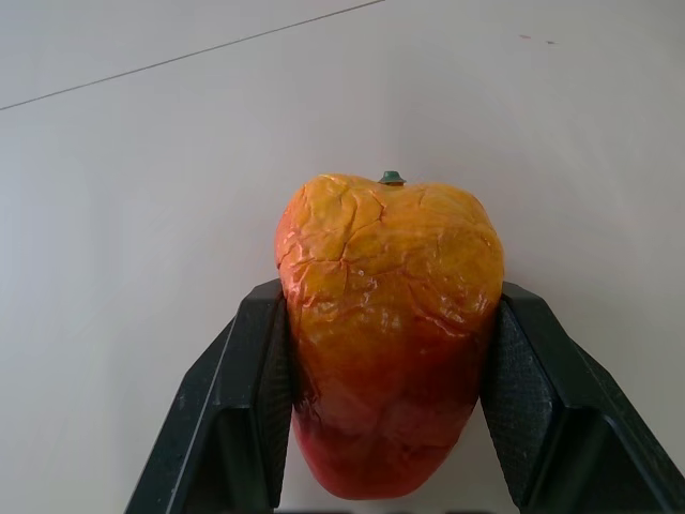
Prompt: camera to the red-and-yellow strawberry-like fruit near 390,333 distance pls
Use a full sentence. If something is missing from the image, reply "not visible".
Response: The camera sees the red-and-yellow strawberry-like fruit near 390,333 at a depth of 73 mm.

